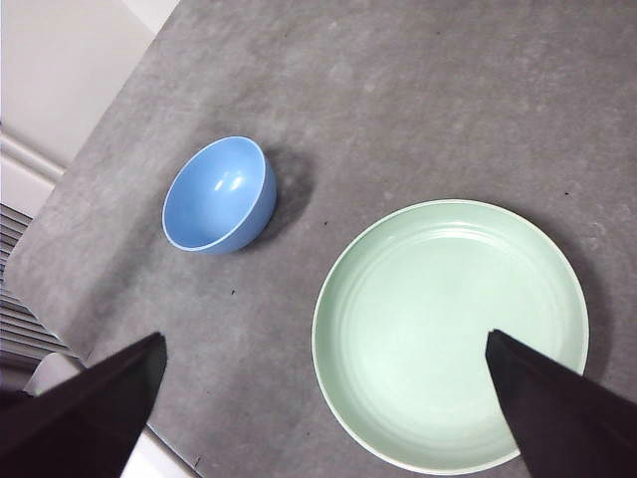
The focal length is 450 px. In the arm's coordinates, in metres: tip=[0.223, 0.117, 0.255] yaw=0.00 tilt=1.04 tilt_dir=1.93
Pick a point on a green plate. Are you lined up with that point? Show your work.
Green plate: pixel (443, 273)
Where the gripper would land, going straight down: (500, 449)
Error right in the picture ≈ -0.020 m
Error up in the picture ≈ 0.131 m
Picture right, in the arm's axes = (cos(yaw), sin(yaw)) = (cos(0.00), sin(0.00)) = (1.000, 0.000)
Picture up, in the arm's axes = (-sin(yaw), cos(yaw)) = (0.000, 1.000)
Move = error right × picture right + error up × picture up = -0.020 × (1.000, 0.000) + 0.131 × (0.000, 1.000) = (-0.020, 0.131) m
New position = tip + move = (0.223, 0.117) + (-0.020, 0.131) = (0.203, 0.248) m
Length of the move = √((-0.020)² + 0.131²) = 0.133 m
Lined up (within 0.02 m)? 0.133 ≥ 0.02, so no
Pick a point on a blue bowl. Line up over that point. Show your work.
Blue bowl: pixel (220, 201)
Where the gripper would land, going straight down: (500, 449)
Error right in the picture ≈ -0.258 m
Error up in the picture ≈ 0.274 m
Picture right, in the arm's axes = (cos(yaw), sin(yaw)) = (cos(0.00), sin(0.00)) = (1.000, 0.000)
Picture up, in the arm's axes = (-sin(yaw), cos(yaw)) = (0.000, 1.000)
Move = error right × picture right + error up × picture up = -0.258 × (1.000, 0.000) + 0.274 × (0.000, 1.000) = (-0.258, 0.274) m
New position = tip + move = (0.223, 0.117) + (-0.258, 0.274) = (-0.035, 0.391) m
Length of the move = √((-0.258)² + 0.274²) = 0.376 m
Lined up before the move (within 0.02 m)? 0.376 ≥ 0.02, so no
